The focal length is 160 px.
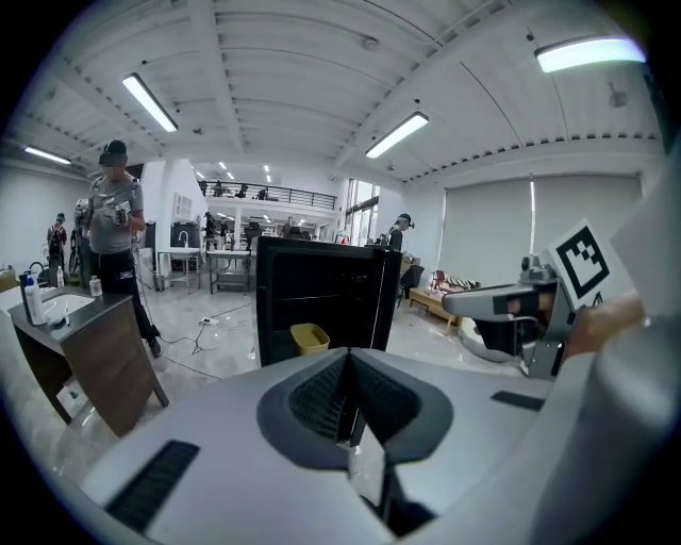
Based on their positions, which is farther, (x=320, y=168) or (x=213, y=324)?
(x=320, y=168)

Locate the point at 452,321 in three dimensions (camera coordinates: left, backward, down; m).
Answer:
(-1.765, -2.237, 0.796)

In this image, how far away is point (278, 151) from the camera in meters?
2.60

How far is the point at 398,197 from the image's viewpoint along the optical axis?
3909 millimetres

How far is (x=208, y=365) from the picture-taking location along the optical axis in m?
1.01

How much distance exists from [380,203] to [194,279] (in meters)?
5.16

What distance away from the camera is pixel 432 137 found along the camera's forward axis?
1.85 meters

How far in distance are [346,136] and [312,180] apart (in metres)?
2.16

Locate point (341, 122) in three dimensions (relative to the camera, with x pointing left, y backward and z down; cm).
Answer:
(2.6, -187.2, -221.4)

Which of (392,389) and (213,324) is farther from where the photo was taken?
(213,324)

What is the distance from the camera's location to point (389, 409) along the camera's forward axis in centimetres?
6.8

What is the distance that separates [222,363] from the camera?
108.9 centimetres

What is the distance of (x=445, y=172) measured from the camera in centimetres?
261.7

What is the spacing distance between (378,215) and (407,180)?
1291 millimetres

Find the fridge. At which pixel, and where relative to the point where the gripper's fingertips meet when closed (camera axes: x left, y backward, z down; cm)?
(320,292), offset (7.9, -40.6, 1.1)

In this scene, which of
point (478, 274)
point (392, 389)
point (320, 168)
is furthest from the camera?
point (320, 168)

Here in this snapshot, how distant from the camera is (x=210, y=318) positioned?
1.68 m

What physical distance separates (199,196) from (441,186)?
5728mm
